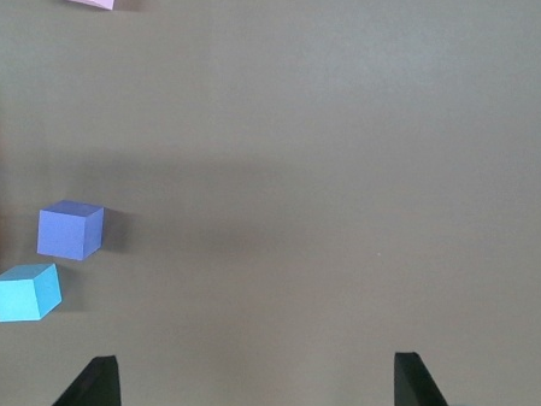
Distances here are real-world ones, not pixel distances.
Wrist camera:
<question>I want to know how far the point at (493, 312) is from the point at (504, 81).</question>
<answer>0.327 meters.</answer>
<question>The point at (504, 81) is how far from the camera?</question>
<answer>0.592 meters.</answer>
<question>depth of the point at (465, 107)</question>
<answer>0.603 meters.</answer>
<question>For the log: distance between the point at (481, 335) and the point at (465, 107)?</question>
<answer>0.332 meters.</answer>
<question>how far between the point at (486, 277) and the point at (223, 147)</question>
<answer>0.414 meters.</answer>
